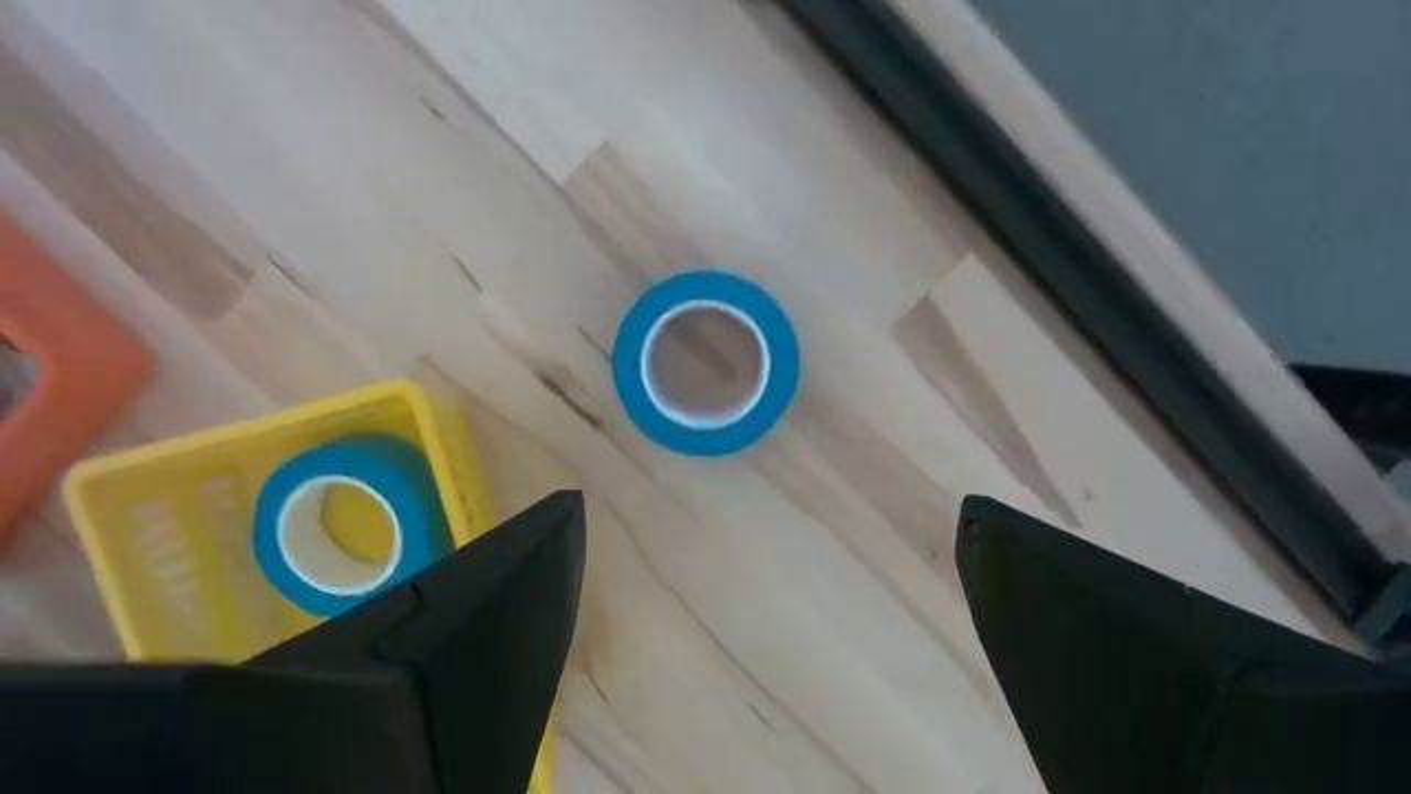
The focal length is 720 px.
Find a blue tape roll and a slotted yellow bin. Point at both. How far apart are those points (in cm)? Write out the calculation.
Blue tape roll: at (693, 433), depth: about 23.5 cm
Slotted yellow bin: at (159, 497), depth: about 22.9 cm
Difference in the image plane: about 17.4 cm
Depth difference = 23.5 - 22.9 = 0.6 cm
Total distance = sqrt(difference in the image plane^2 + depth difference^2) = sqrt(17.4^2 + 0.6^2) = 17.4 cm
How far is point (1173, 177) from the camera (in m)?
1.039
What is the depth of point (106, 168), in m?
0.252
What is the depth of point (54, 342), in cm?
21.2
